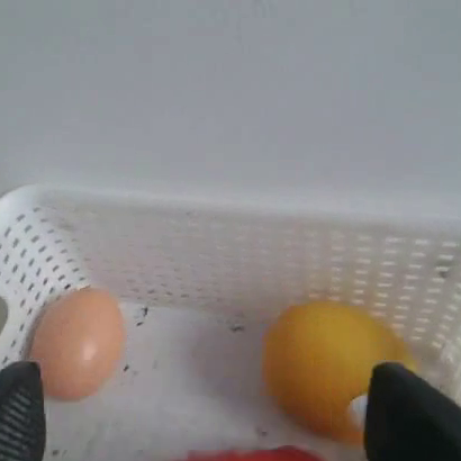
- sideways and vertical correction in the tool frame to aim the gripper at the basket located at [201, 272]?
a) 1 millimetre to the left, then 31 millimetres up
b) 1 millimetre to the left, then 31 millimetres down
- b
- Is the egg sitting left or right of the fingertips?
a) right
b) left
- b
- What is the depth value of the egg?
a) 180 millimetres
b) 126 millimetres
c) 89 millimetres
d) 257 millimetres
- d
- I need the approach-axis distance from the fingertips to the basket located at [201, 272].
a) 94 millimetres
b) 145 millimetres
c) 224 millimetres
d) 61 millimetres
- b
